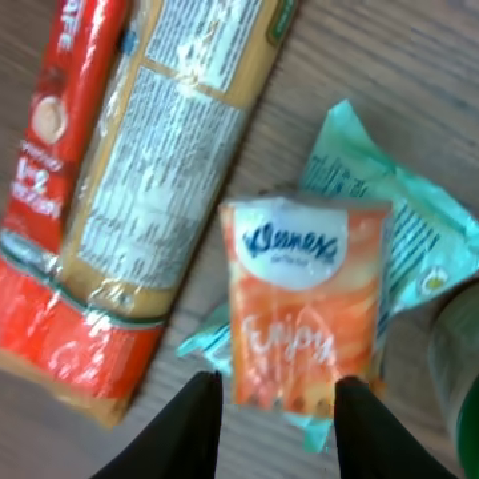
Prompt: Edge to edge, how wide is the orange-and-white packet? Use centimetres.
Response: 4.8

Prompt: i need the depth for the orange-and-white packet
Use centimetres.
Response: 12.8

